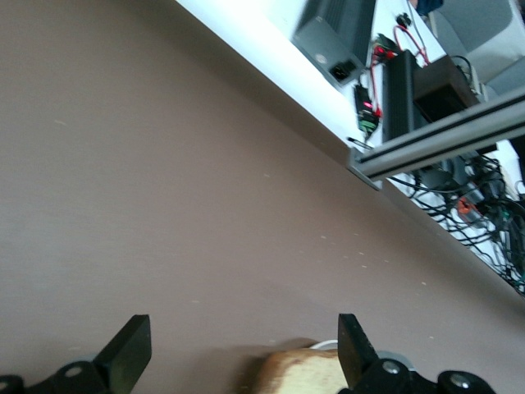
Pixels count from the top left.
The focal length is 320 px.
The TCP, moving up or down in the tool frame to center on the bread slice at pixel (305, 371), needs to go 95 millimetres down.
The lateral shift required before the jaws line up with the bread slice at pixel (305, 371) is 45 millimetres right.
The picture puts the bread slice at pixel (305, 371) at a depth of 273 millimetres.
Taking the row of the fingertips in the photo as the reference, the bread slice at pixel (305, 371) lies below it.
